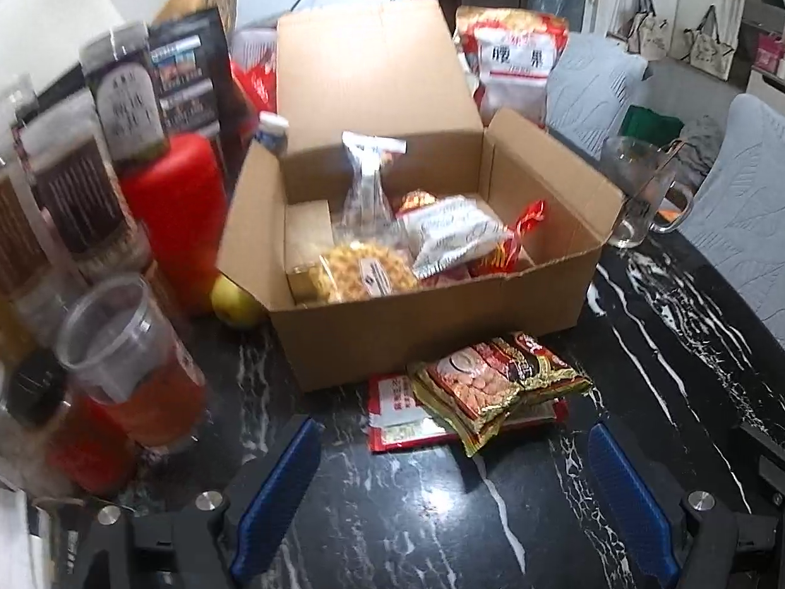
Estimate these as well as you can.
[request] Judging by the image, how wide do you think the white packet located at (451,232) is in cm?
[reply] 7.3
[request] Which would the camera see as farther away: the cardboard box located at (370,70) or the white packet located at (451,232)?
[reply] cardboard box
